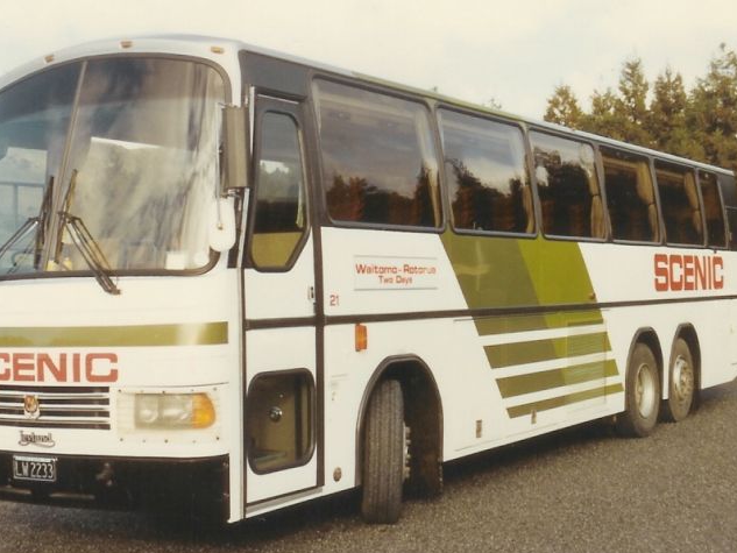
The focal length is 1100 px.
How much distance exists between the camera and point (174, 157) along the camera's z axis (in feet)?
20.6

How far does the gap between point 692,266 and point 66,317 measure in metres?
8.88

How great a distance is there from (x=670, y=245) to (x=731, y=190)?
278 cm

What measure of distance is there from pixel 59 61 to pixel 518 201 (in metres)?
4.20

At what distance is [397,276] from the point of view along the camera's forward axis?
7602 mm

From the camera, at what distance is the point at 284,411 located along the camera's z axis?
6.60 metres

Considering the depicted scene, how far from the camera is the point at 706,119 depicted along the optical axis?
45824 millimetres

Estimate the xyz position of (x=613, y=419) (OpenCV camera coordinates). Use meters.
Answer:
(2.55, 1.49, 11.49)

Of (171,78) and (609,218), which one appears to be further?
(609,218)

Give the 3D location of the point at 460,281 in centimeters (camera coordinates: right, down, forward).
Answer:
(70, 4, 834)

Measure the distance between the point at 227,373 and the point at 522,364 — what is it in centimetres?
383

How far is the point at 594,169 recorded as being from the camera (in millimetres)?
11158

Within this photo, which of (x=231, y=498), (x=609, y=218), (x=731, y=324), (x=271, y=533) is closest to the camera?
(x=231, y=498)

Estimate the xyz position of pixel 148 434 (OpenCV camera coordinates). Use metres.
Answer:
(-1.20, 0.86, 5.97)

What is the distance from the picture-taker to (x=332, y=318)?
692 cm

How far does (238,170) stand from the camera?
5994mm

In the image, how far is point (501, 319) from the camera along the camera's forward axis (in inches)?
351

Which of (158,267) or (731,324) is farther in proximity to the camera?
(731,324)

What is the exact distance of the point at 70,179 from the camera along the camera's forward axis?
642cm

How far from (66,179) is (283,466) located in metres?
2.12

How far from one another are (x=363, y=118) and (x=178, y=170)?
72.6 inches

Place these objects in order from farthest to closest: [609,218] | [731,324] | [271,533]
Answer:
[731,324]
[609,218]
[271,533]

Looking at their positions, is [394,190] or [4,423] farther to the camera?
[394,190]
